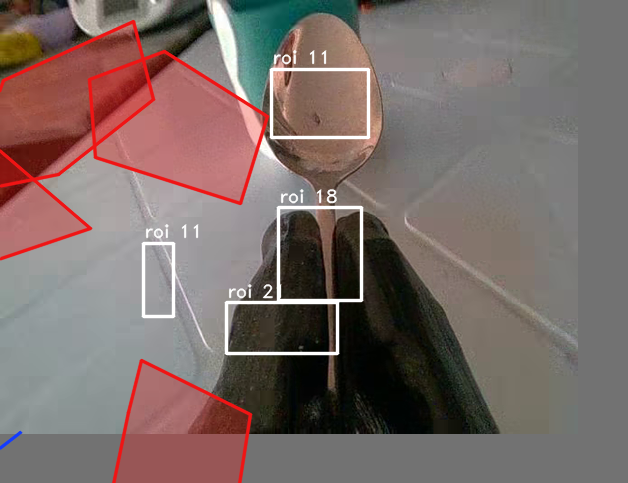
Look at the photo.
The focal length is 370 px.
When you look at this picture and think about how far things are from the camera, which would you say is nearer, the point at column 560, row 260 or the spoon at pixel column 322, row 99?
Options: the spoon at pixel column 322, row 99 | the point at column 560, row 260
the spoon at pixel column 322, row 99
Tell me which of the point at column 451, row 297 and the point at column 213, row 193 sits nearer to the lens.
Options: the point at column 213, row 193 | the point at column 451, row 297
the point at column 451, row 297
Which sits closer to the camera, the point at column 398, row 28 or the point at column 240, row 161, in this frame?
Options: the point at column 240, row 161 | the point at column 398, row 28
the point at column 240, row 161
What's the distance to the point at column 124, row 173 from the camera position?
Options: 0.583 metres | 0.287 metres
0.287 metres
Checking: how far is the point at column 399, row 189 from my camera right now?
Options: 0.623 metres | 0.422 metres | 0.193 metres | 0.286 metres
0.193 metres
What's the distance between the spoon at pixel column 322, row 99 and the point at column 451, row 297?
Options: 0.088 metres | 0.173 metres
0.088 metres
